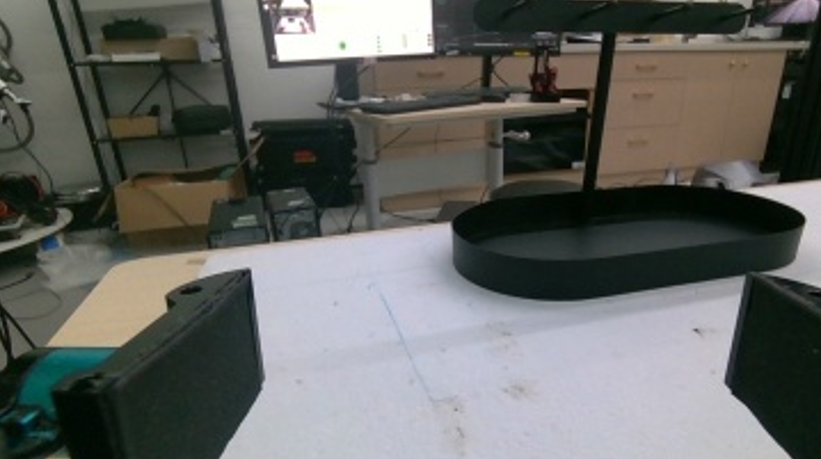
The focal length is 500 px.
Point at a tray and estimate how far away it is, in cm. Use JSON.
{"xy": [595, 243], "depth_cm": 43.0}
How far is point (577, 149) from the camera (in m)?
2.96
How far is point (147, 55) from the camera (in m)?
2.65
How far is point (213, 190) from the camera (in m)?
2.37
